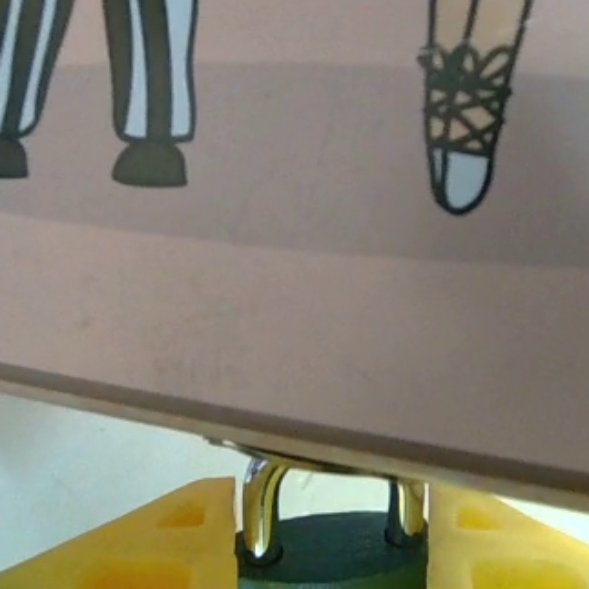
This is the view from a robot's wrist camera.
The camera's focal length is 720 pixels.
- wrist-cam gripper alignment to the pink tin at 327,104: 1 mm to the left, 61 mm up.
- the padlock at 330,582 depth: 69 mm.
